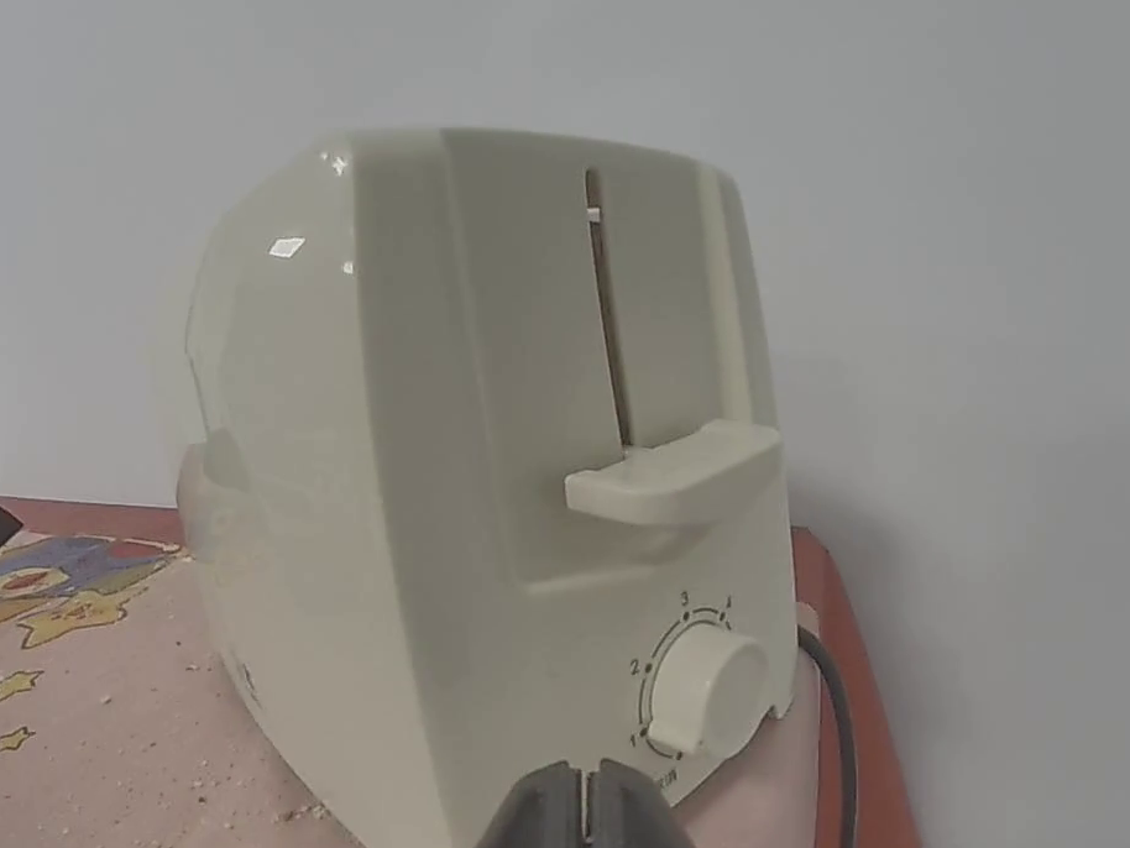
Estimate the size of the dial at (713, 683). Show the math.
Physical span: about 2.9 cm
Endpoints: (680, 759), (736, 634)
Span in pixels = sqrt((736 - 680)^2 + (759 - 634)^2) = 137 px
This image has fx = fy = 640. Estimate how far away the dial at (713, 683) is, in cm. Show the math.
Distance from the camera = focal length * physical span / span in pixels = 640 * 2.9 / 137 = 13.5 cm
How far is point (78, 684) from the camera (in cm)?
24.0
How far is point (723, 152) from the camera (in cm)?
30.8
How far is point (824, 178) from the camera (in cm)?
29.2
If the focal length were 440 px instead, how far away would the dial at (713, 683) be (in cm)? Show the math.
Distance from the camera = focal length * physical span / span in pixels = 440 * 2.9 / 137 = 9.3 cm
